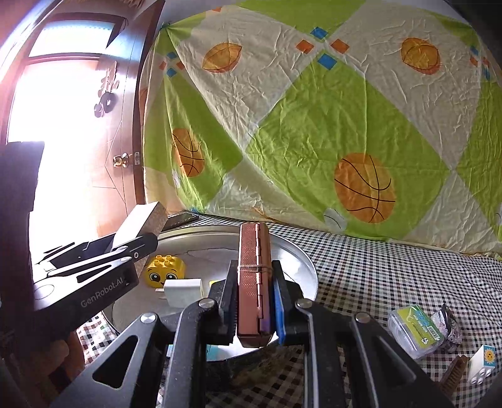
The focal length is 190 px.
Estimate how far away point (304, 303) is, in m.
0.079
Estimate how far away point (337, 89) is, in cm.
33.8
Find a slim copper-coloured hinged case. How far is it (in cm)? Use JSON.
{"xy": [255, 323], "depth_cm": 8.0}
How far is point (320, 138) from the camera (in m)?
0.391
